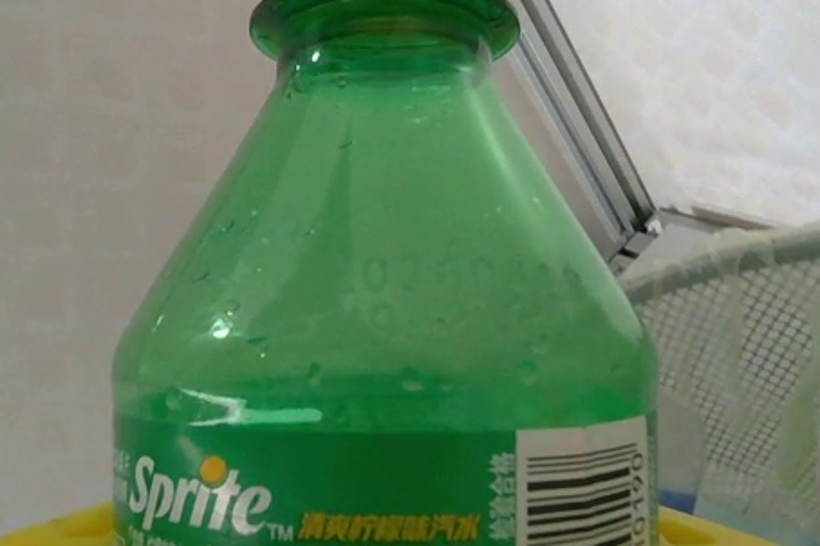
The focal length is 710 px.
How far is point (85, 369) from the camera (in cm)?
49.7
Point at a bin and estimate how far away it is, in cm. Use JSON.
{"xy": [764, 329], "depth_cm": 19.5}
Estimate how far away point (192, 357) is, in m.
0.061
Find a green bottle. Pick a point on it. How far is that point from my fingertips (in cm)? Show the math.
Where the fingertips would meet: at (388, 537), depth ≈ 9.3 cm
Green bottle: at (385, 366), depth ≈ 5.6 cm
Forward = object depth - fingertip depth = 5.6 - 9.3 = -3.7 cm
Right of the fingertips ≈ -0.1 cm
Down from the fingertips ≈ -2.8 cm
Distance = sqrt(forward^2 + right^2 + down^2) = sqrt((-3.7)^2 + (-0.1)^2 + (-2.8)^2) = 4.6 cm
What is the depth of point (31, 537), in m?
0.077
